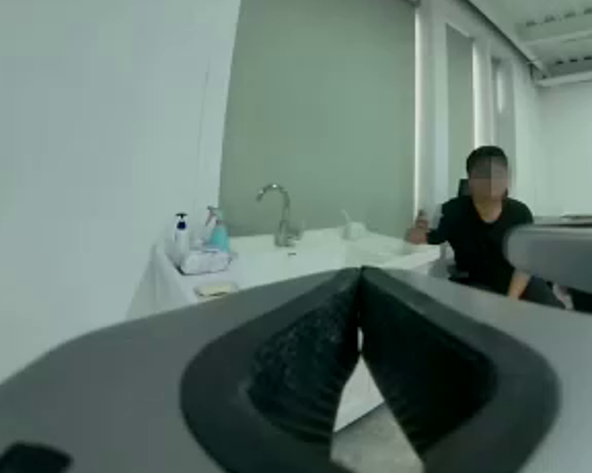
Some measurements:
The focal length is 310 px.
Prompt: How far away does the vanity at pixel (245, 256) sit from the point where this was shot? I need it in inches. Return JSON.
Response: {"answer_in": 48.3}

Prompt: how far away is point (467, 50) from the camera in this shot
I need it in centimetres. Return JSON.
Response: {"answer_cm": 231.0}

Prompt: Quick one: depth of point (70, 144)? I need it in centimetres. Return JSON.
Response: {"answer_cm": 91.4}

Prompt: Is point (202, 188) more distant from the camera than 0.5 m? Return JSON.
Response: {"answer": true}

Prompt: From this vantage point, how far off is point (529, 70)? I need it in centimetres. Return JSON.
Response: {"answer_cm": 306.6}

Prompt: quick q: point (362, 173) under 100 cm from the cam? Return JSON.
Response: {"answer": false}

